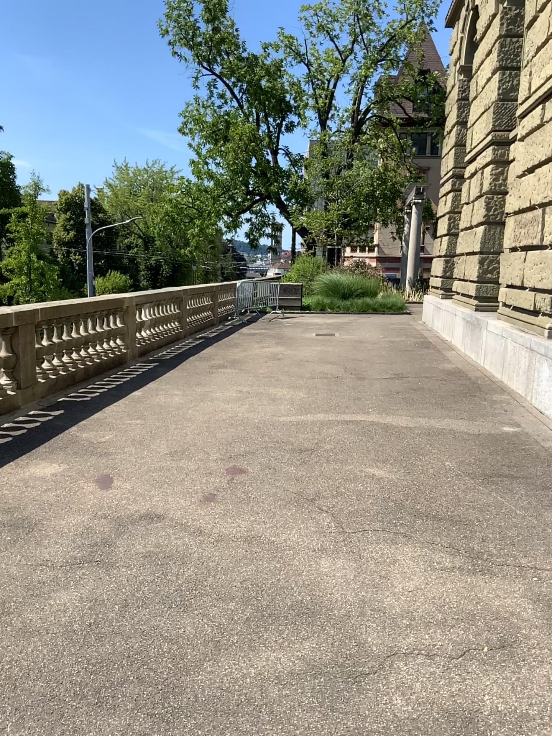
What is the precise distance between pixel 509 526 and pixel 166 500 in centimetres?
210

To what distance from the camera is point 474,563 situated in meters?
3.13

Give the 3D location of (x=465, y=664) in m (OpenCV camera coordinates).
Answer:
(0.74, 1.18, 2.37)

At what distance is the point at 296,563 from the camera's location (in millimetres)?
3156

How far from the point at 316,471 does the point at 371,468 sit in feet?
1.36

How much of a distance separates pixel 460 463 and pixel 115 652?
3.06 metres

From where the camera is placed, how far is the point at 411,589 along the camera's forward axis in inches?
114

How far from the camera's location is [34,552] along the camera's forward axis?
3350mm

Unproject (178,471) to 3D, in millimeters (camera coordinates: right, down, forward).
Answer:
(-733, 847, 4645)

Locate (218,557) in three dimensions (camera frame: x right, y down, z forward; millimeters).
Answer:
(-297, 1044, 3230)

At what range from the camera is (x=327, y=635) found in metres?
2.56

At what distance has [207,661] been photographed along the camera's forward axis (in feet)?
7.84

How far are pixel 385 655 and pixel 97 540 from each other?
182cm

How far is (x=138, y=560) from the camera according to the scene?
322 centimetres

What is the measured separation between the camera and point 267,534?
11.5ft

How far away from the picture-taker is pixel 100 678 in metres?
2.29

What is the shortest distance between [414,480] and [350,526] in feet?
3.05
